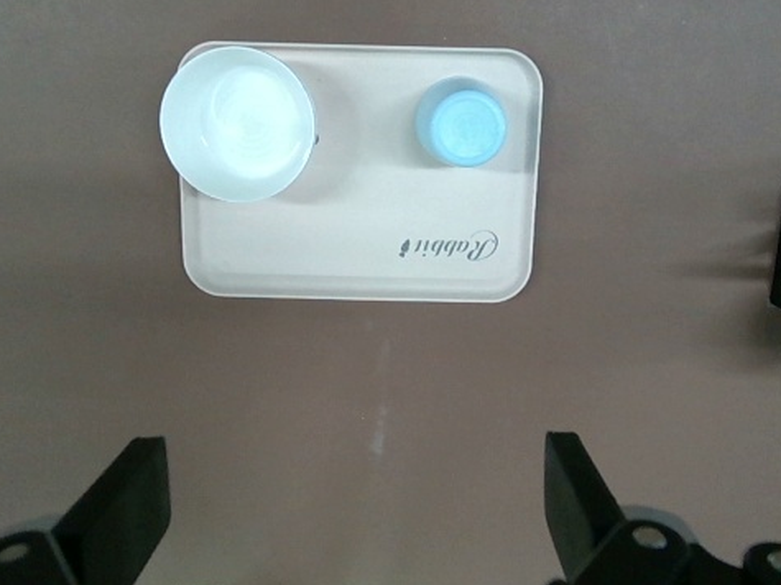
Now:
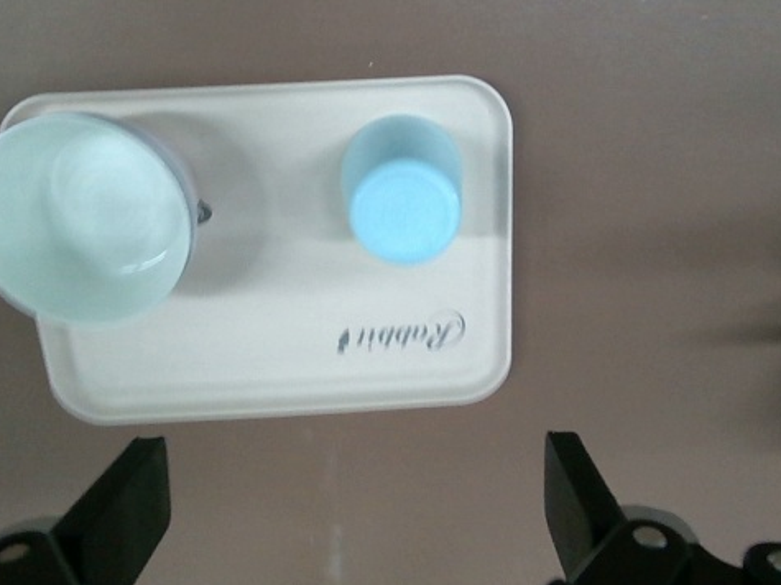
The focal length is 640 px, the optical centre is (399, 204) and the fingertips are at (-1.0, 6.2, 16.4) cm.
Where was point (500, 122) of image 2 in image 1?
[534, 86]
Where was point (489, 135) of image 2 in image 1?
[525, 95]
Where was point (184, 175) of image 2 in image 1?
[308, 104]
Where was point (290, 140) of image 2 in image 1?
[382, 89]
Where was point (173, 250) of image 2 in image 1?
[292, 158]
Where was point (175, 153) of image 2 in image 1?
[300, 89]
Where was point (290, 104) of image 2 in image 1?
[384, 61]
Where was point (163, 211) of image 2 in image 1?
[288, 130]
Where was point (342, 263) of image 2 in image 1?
[410, 186]
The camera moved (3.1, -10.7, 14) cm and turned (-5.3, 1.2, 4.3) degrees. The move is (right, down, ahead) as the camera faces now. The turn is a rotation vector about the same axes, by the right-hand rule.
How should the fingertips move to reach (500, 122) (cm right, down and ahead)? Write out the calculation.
In image 1: (534, 86)
Lens distortion: small
Corrected for the turn = (534, 86) rotated by (5.3, -1.2, -4.3) degrees = (511, 15)
Shift in y = 15 - 122 = -107 px
Pixels from centre = 15 - 204 = -189 px
Depth = (focal length * move down - pixels from centre * move ahead) / shift = (640 * (-10.7) - (-189) * 14) / (-107) = (-6848 - (-2646)) / (-107) = -4202 / (-107) = 39.3 cm
Right of the camera = (x - centre x) * depth / focal length = (500 - 399) * 39.3 / 640 = 6.2 cm
Down from the camera = (y - centre y) * depth / focal length = (122 - 204) * 39.3 / 640 = -5.0 cm
Offset = (right, down, depth) - fingertips = (6.2, -5.0, 39.3) - (-1.0, 6.2, 16.4) = (7.2, -11.2, 22.9) cm
Between the fingers? no
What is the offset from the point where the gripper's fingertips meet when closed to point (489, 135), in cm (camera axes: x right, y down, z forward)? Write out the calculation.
In image 1: (525, 95)
Lens distortion: small
Corrected for the turn = (525, 95) rotated by (5.3, -1.2, -4.3) degrees = (503, 25)
Shift in y = 25 - 135 = -110 px
Pixels from centre = 25 - 204 = -179 px
Depth = (focal length * move down - pixels from centre * move ahead) / shift = (640 * (-10.7) - (-179) * 14) / (-110) = (-6848 - (-2506)) / (-110) = -4342 / (-110) = 39.5 cm
Right of the camera = (x - centre x) * depth / focal length = (489 - 399) * 39.5 / 640 = 5.6 cm
Down from the camera = (y - centre y) * depth / focal length = (135 - 204) * 39.5 / 640 = -4.3 cm
Offset = (right, down, depth) - fingertips = (5.6, -4.3, 39.5) - (-1.0, 6.2, 16.4) = (6.6, -10.5, 23.1) cm
Between the fingers? no
